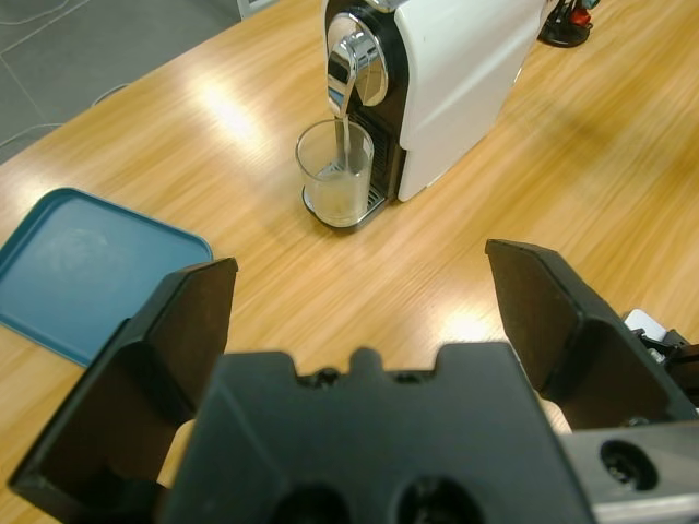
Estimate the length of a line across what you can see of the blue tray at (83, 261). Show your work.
True size ≈ 17.3 cm
Edges: (55, 350), (128, 210)
Size in pixels = sqrt((128 - 55)^2 + (350 - 210)^2) = 158 px
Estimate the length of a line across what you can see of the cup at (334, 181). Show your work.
True size ≈ 10.5 cm
Edges: (334, 120), (334, 226)
Size in pixels = 226 - 120 = 106 px
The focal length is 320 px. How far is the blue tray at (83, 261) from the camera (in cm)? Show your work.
Depth = focal length * true size / size in pixels = 320 * 17.3 / 158 = 35.0 cm
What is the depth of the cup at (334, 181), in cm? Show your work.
Depth = focal length * true size / size in pixels = 320 * 10.5 / 106 = 31.7 cm
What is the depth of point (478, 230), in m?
0.40
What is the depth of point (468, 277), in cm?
37.5
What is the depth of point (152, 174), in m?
0.41
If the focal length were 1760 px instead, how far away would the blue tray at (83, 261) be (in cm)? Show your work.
Depth = focal length * true size / size in pixels = 1760 * 17.3 / 158 = 192.7 cm
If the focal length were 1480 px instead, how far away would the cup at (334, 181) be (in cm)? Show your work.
Depth = focal length * true size / size in pixels = 1480 * 10.5 / 106 = 146.6 cm
